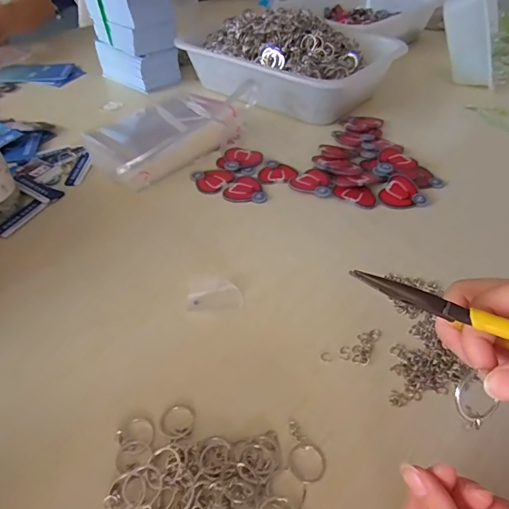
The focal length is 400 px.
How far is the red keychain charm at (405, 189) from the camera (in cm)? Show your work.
Edges: (378, 196), (426, 197)
Real size ≈ 5.6 cm
Apparent size = √((426 − 378)² + (197 − 196)²) = 48 px
Distance from the camera = focal length × real size / apparent size = 400 × 5.6 / 48 = 46.7 cm
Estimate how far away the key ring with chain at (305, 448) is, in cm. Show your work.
Edges: (288, 426), (325, 469)
Real size ≈ 3.8 cm
Apparent size = √((325 − 288)² + (469 − 426)²) = 57 px
Distance from the camera = focal length × real size / apparent size = 400 × 3.8 / 57 = 26.7 cm
